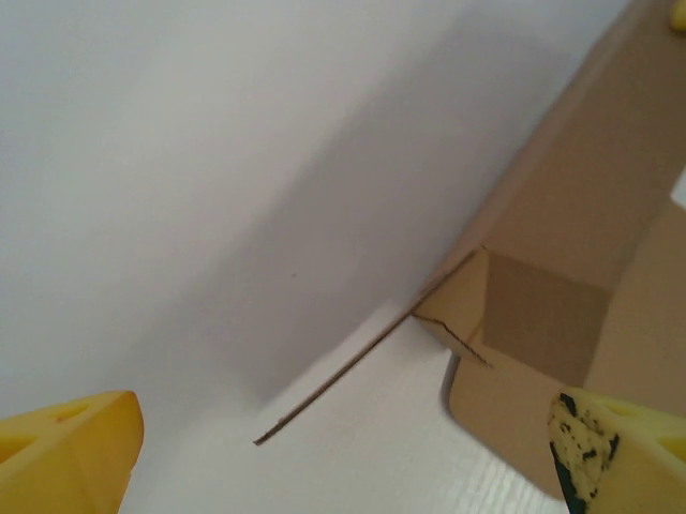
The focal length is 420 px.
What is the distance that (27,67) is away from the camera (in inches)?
9.77

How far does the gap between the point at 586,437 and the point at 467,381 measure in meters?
0.156

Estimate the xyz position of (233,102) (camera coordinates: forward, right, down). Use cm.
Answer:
(25.9, -6.6, -9.6)

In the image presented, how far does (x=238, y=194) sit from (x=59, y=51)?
0.143 m

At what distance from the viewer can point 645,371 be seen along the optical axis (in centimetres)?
24.2

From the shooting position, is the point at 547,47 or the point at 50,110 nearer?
the point at 50,110

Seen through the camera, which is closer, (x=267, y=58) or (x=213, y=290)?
(x=213, y=290)

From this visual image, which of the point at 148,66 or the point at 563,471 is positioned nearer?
the point at 563,471

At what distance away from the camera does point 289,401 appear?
0.722 feet

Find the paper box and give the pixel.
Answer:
(569,226)

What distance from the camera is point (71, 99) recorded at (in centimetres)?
24.7

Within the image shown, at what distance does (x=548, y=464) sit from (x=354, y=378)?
114mm

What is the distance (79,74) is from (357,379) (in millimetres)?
244

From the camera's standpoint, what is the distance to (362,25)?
0.286m

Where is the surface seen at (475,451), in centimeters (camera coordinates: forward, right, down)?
(22.5, 7.3, 10.5)

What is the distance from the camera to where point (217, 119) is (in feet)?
0.837

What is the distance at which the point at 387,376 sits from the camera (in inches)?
9.03

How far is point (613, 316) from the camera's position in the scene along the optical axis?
0.250 metres
